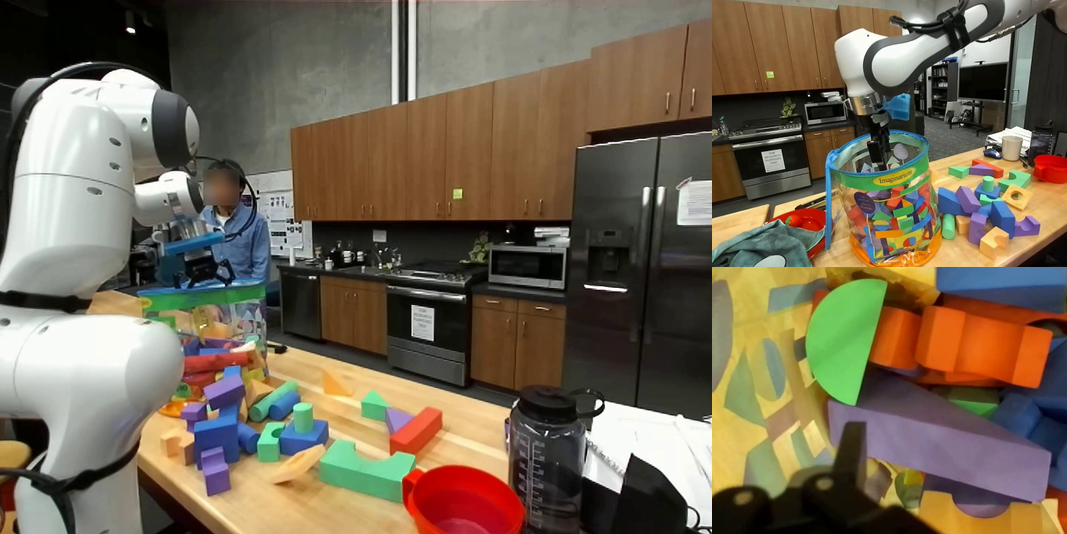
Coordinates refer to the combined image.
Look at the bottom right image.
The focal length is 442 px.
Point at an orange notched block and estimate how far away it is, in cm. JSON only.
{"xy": [986, 346], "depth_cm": 27.8}
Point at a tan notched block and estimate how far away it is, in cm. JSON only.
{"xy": [979, 524], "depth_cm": 30.0}
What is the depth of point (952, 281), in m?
0.254
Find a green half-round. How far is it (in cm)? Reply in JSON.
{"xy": [844, 340], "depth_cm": 27.2}
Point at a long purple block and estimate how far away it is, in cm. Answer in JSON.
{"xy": [943, 446], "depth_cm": 28.5}
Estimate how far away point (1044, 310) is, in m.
0.294
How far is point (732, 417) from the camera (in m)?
0.230
